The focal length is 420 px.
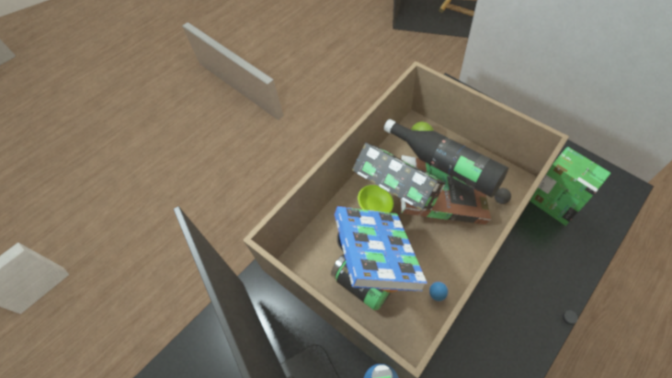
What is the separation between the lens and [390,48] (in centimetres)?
222.0

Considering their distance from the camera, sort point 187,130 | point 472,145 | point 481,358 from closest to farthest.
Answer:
point 481,358 → point 472,145 → point 187,130

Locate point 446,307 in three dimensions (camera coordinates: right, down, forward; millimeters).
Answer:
(236, 252, 896)

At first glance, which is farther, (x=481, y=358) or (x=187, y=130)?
(x=187, y=130)

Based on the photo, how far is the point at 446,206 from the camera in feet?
3.10

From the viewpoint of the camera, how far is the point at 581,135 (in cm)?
121.2

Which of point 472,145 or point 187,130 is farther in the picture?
point 187,130

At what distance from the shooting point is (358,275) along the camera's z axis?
2.378ft

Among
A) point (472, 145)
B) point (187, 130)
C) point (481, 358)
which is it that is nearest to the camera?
point (481, 358)

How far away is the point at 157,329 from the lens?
1.57 meters

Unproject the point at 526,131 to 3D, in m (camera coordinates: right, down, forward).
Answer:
(0.441, -0.132, 0.950)

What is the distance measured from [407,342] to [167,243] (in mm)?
1203

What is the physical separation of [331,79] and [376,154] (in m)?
1.31

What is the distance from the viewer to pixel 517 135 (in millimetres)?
978

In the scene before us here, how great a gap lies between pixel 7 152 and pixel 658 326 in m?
2.79

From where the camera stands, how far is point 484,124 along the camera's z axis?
102.5 cm

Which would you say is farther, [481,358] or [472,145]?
[472,145]

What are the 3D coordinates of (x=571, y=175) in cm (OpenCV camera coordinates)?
(49.1, -2.9, 85.2)

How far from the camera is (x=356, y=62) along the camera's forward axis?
218.6cm

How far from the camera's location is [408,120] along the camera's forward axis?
1156 mm

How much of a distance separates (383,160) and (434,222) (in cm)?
21.0

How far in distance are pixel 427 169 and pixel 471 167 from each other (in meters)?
0.12

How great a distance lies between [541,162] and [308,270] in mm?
609
